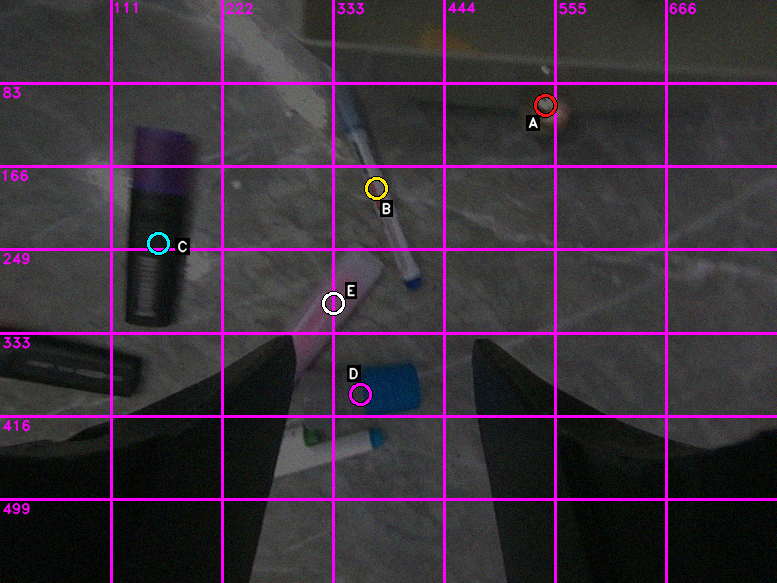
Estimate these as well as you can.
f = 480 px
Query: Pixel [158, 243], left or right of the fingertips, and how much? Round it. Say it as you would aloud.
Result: twelve centimetres to the left
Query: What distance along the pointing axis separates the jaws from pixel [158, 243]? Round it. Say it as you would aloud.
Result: ten centimetres
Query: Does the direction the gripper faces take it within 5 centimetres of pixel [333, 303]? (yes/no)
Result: no
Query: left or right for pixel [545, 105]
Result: right
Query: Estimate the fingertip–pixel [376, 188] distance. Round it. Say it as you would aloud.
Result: thirteen centimetres
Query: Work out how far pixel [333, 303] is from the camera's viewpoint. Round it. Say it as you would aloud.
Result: twenty-six centimetres
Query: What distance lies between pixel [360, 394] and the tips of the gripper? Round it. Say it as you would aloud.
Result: twelve centimetres
